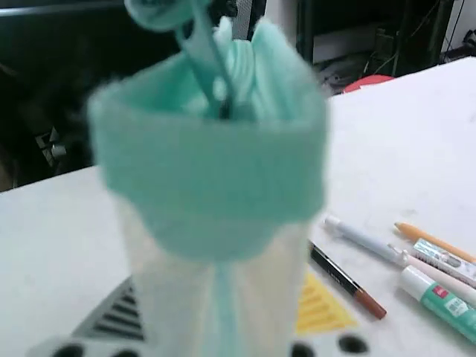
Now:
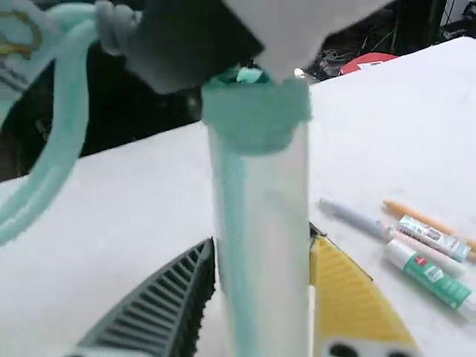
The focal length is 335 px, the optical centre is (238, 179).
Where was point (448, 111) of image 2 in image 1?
[460, 130]
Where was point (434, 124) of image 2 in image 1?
[446, 143]
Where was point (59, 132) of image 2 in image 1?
moved
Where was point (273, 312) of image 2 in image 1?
out of view
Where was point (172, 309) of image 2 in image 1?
on the gripper
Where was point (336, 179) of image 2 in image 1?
[342, 199]
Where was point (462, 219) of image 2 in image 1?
out of view
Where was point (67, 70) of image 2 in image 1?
moved
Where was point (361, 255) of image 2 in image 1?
[372, 283]
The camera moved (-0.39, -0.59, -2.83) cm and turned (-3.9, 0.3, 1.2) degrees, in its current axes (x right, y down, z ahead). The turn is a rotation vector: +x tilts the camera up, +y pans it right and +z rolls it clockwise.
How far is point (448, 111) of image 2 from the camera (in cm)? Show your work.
Same point in image 1: (460, 130)
Lens distortion: small
Corrected for the turn = (460, 130) rotated by (3.9, -0.3, -1.2) degrees = (459, 102)
Disparity in x = 459 − 448 = 11 px
Pixels from centre = 459 − 238 = 221 px
Depth = (focal length × move right − pixels from centre × move ahead) ÷ disparity = (335 × (-0.39) − 221 × (-2.83)) ÷ 11 = (-130.65 − (-625.43)) ÷ 11 = 494.78 ÷ 11 = 45.0 cm
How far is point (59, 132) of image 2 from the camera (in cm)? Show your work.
Same point in image 1: it moved, so can't triangulate
Estimated depth ≈ 12.6 cm
